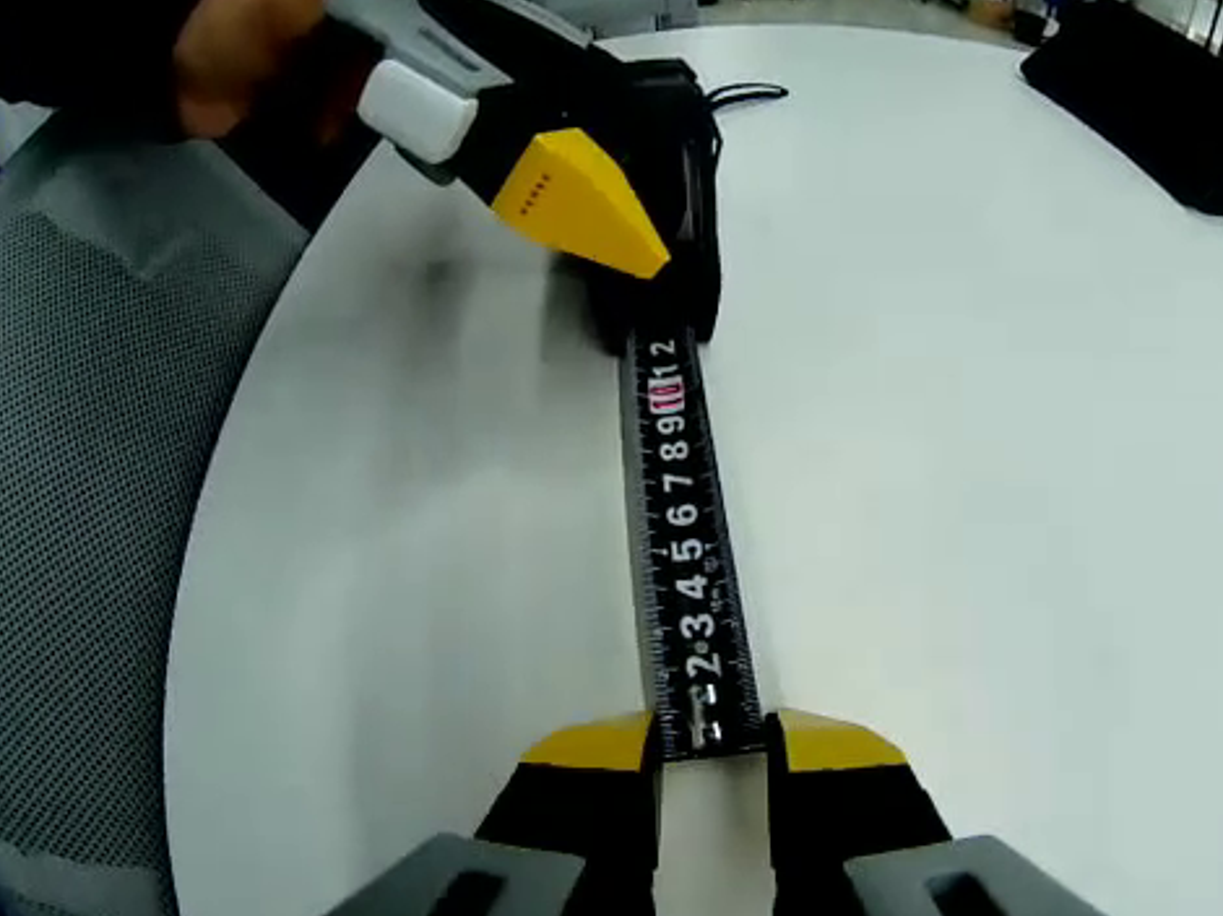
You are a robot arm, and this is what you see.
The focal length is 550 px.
Is the tape measure @ (690, 620)'s width under 34 mm?
(a) No
(b) Yes
b

Give the depth of the tape measure @ (690, 620) relative to the camera.
(a) 126 mm
(b) 86 mm
a

